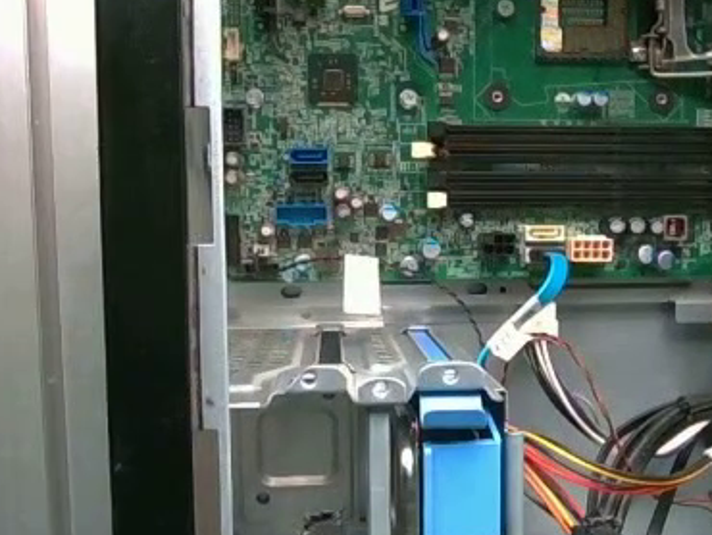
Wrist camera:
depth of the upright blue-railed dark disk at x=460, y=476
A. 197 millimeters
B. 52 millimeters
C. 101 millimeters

A.

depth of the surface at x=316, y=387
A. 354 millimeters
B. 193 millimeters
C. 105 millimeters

B.

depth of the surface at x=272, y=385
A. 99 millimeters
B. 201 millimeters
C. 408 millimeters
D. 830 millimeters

B.

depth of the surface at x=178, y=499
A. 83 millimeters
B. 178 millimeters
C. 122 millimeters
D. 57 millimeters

B.

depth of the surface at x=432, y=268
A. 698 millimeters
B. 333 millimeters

B.

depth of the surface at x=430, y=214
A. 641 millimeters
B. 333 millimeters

B.

